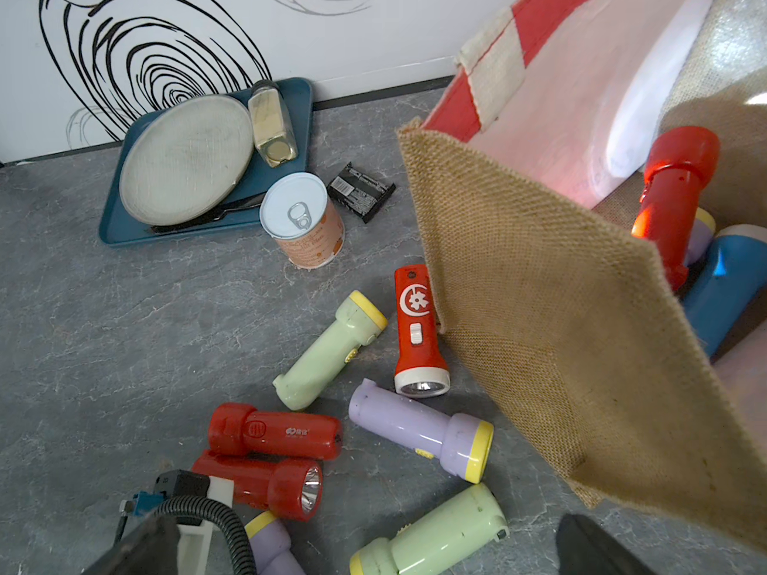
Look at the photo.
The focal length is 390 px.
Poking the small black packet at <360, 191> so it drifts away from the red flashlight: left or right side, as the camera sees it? right
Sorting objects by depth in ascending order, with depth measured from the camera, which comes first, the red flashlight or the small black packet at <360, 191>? the red flashlight
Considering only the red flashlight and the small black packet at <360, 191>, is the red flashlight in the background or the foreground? the foreground
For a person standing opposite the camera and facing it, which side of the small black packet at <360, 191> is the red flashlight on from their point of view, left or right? left
